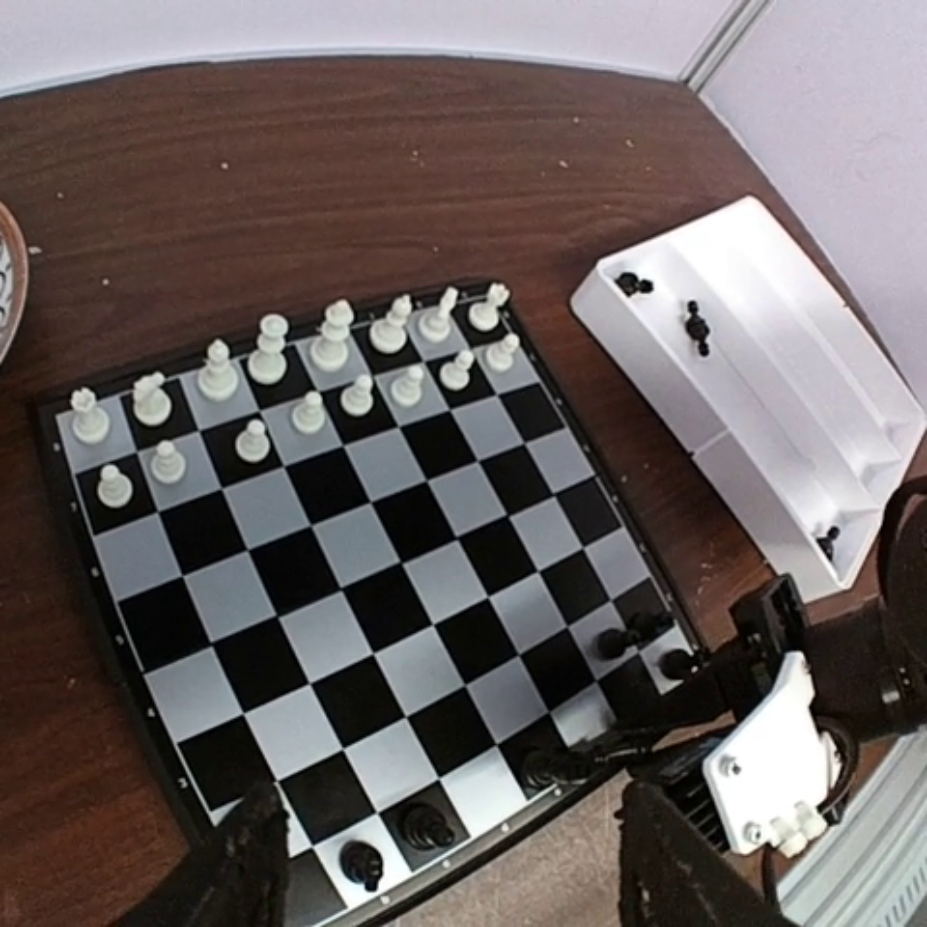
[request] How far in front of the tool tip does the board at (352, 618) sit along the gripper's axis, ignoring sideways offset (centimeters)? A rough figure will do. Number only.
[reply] 17
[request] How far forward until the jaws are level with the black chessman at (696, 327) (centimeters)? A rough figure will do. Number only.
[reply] 40
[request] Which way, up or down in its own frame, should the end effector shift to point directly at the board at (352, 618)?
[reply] down
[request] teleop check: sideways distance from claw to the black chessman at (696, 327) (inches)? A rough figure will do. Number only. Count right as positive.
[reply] 7
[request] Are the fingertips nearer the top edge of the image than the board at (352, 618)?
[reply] No
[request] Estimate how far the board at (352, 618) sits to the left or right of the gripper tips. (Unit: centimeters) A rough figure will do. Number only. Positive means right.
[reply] -5
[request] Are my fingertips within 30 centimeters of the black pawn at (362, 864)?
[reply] Yes
